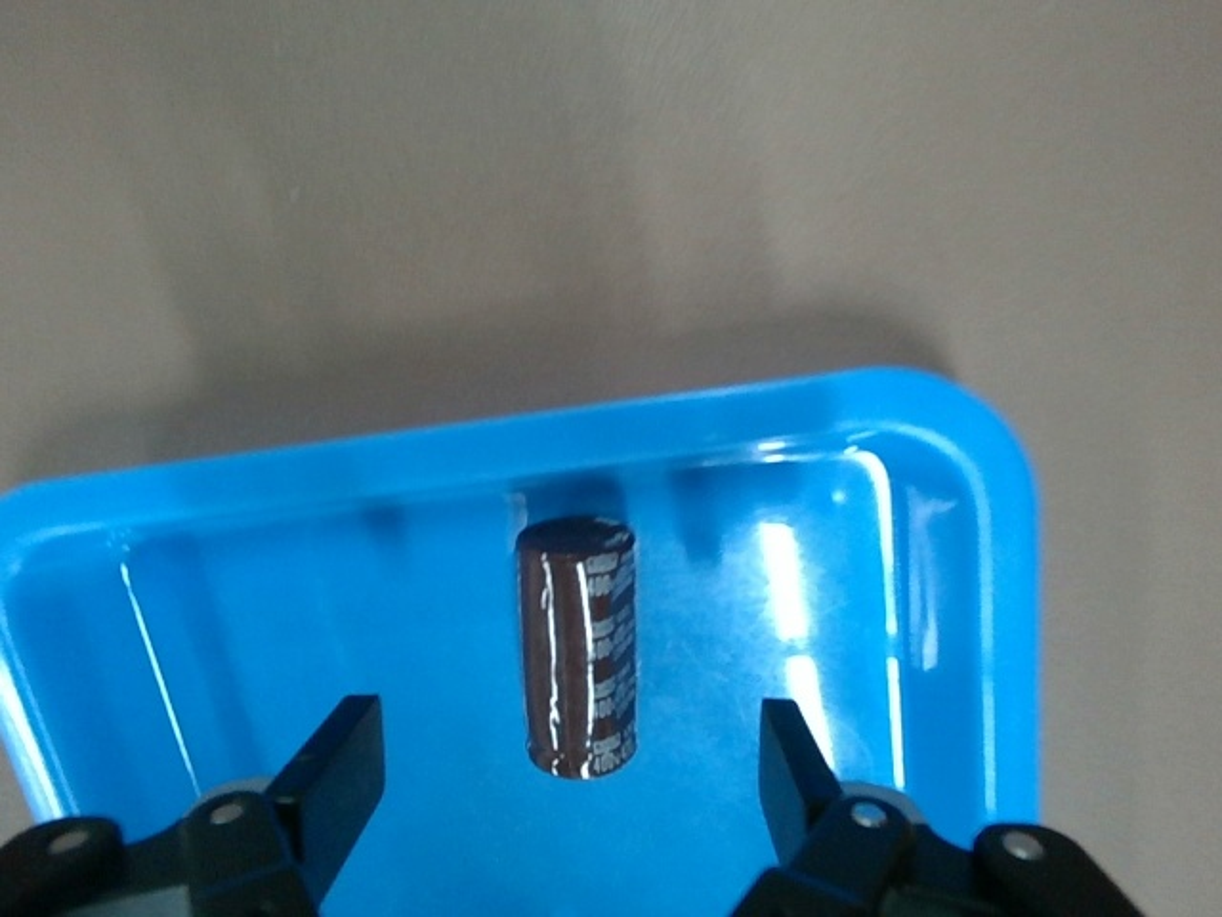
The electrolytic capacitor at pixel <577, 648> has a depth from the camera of 176 mm.
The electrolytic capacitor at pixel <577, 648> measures 28 mm across.
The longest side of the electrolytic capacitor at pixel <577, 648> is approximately 67 mm.
